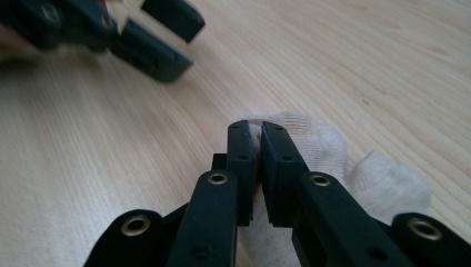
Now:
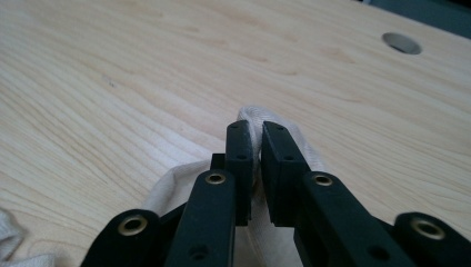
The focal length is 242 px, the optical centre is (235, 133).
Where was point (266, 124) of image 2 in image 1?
on the gripper
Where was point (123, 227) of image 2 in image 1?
on the gripper
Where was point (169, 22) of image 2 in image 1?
[409, 37]
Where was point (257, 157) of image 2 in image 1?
moved
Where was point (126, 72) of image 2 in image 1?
[377, 91]
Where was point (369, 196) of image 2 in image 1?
out of view
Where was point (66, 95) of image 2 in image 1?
[323, 102]
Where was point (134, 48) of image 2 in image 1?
[379, 63]
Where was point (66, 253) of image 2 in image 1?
out of view
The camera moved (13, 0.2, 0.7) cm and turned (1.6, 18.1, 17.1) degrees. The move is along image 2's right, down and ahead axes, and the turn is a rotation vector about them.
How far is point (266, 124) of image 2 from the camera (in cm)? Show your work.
Match in image 1: it moves with the camera, so can't triangulate
Depth ≈ 9.8 cm
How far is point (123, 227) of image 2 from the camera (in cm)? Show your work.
Match in image 1: it moves with the camera, so can't triangulate
Depth ≈ 5.5 cm
